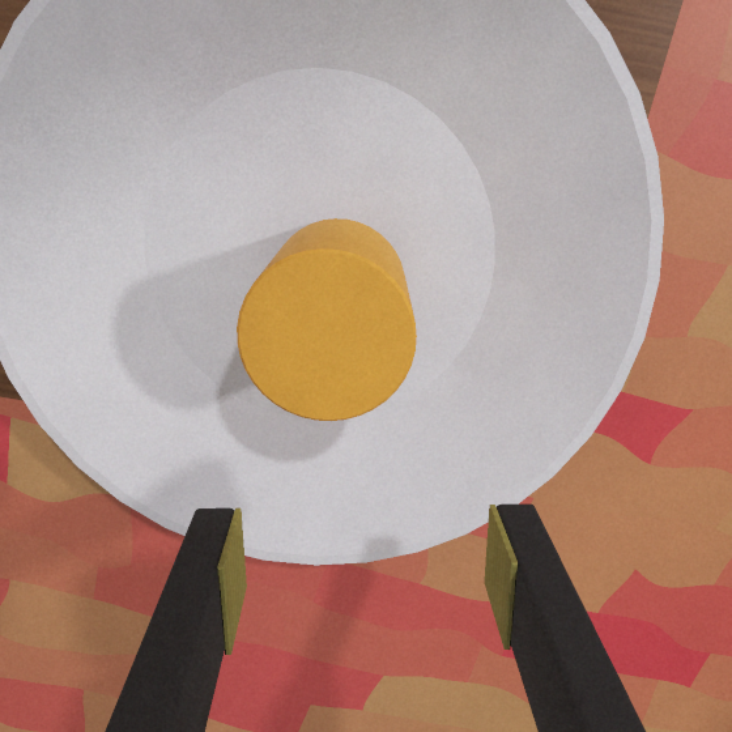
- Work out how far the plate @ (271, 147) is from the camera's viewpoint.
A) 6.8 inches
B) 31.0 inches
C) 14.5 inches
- A
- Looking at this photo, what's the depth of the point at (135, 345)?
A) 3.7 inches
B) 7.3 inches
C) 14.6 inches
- B
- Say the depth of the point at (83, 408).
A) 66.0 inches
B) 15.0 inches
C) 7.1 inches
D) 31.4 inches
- C
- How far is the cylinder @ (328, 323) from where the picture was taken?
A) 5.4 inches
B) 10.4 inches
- A
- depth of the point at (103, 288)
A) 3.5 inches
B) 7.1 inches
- B
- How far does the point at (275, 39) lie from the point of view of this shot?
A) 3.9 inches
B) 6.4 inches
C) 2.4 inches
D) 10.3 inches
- B
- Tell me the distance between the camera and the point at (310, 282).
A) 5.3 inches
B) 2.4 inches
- A
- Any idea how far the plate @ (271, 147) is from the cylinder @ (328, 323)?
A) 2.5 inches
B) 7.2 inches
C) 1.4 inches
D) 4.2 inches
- A
